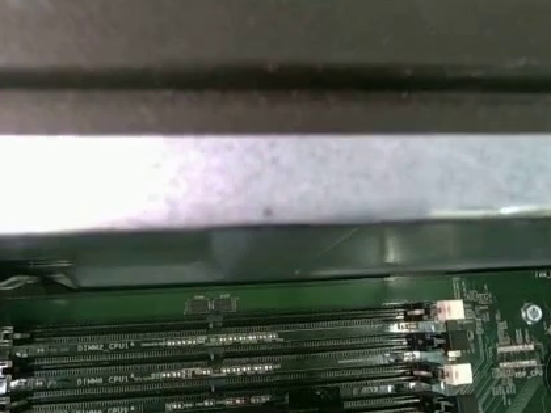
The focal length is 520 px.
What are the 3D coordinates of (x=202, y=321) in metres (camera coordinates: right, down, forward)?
(-0.025, 0.039, 0.176)

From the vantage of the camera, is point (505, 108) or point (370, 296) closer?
point (505, 108)

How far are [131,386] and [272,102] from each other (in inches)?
6.07

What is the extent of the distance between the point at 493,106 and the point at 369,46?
1.1cm

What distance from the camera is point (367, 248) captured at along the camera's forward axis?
140 millimetres

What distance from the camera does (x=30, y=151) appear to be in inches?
1.35

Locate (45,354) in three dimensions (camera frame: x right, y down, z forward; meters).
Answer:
(-0.074, 0.047, 0.167)

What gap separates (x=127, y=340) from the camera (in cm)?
17.2

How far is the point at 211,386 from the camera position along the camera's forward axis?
0.171m

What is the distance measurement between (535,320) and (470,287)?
0.027 m

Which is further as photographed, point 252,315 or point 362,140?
point 252,315

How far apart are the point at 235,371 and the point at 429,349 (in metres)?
0.067

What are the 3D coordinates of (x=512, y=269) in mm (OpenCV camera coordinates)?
(89, 24, 194)

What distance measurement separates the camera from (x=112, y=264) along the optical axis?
0.156 m

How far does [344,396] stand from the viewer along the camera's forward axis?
0.175 meters

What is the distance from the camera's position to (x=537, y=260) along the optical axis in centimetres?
18.9

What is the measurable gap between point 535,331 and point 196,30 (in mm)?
196

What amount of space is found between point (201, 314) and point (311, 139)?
148mm

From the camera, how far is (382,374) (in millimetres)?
179

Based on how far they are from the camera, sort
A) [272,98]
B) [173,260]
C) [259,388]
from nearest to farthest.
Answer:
1. [272,98]
2. [173,260]
3. [259,388]

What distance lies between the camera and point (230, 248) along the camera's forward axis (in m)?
0.131

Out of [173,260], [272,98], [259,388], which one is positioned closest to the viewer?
[272,98]
